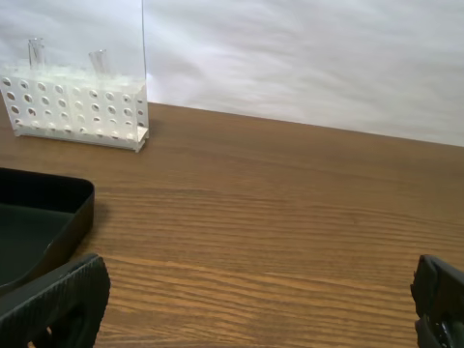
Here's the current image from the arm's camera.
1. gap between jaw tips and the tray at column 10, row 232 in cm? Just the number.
31.7
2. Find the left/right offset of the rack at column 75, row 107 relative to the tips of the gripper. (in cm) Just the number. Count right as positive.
-27.4
